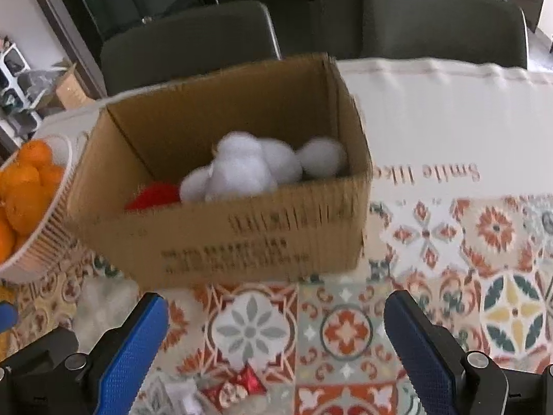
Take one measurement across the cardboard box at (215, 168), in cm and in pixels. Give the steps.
Physical size ~ 19.7 cm
Endpoints: (203, 76), (231, 281)
Apparent size = sqrt((231 - 203)**2 + (281 - 76)**2) = 207 px
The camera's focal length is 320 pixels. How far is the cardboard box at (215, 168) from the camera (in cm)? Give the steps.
Distance from the camera = focal length * physical size / apparent size = 320 * 19.7 / 207 = 30.5 cm
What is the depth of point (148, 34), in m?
0.512
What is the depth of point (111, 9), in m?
1.209
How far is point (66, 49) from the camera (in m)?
1.266
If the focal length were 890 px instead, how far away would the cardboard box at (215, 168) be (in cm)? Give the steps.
Distance from the camera = focal length * physical size / apparent size = 890 * 19.7 / 207 = 84.7 cm
